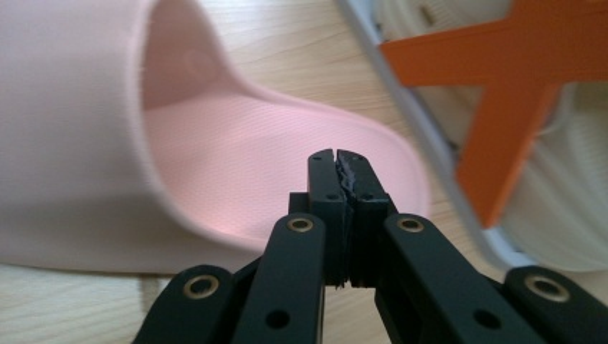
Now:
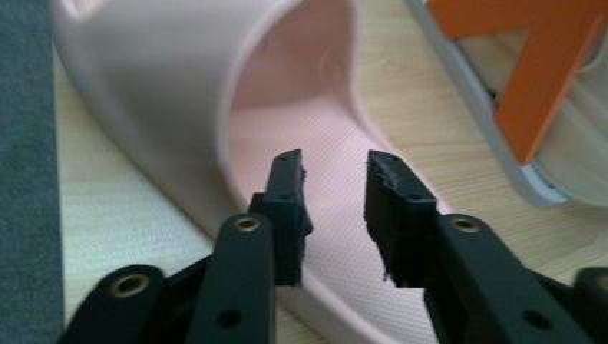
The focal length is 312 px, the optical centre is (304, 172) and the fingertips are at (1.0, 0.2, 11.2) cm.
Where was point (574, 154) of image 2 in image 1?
[538, 220]
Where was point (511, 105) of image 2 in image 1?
[471, 160]
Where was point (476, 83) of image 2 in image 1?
[434, 133]
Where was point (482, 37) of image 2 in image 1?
[438, 87]
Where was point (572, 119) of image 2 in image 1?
[534, 186]
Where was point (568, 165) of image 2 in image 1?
[534, 231]
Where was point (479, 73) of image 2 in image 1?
[438, 122]
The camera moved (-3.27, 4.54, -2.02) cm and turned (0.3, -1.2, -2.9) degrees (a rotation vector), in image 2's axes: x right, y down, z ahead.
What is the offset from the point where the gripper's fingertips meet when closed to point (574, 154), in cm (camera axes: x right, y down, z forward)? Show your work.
Match in image 1: (538, 220)
Lens distortion: small
Without the rotation = (538, 220) rotated by (-0.3, 1.2, 2.9) degrees = (546, 235)
Shift in y = 235 − 154 = 81 px
Pixels from centre = 235 − 172 = 63 px
Depth = (focal length × move down − pixels from centre × move ahead) / shift = (312 × 4.54 − 63 × (-2.02)) / 81 = (1416.48 − (-127.26)) / 81 = 1543.74 / 81 = 19.1 cm
Right of the camera ≈ 16.7 cm
Down from the camera ≈ -1.1 cm
From the fingertips = (right, down, depth) − fingertips = (16.7, -1.1, 19.1) − (1.0, 0.2, 11.2) = (15.7, -1.3, 7.9) cm
Between the fingers? no
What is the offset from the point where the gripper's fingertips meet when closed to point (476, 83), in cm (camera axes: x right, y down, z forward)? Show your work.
Match in image 1: (434, 133)
Lens distortion: small
Without the rotation = (434, 133) rotated by (-0.3, 1.2, 2.9) degrees = (443, 141)
Shift in y = 141 − 83 = 58 px
Pixels from centre = 141 − 172 = -31 px
Depth = (focal length × move down − pixels from centre × move ahead) / shift = (312 × 4.54 − (-31) × (-2.02)) / 58 = (1416.48 − 62.62) / 58 = 1353.86 / 58 = 23.3 cm
Right of the camera ≈ 13.0 cm
Down from the camera ≈ -6.7 cm
From the fingertips = (right, down, depth) − fingertips = (13.0, -6.7, 23.3) − (1.0, 0.2, 11.2) = (12.0, -6.9, 12.1) cm
Between the fingers? no
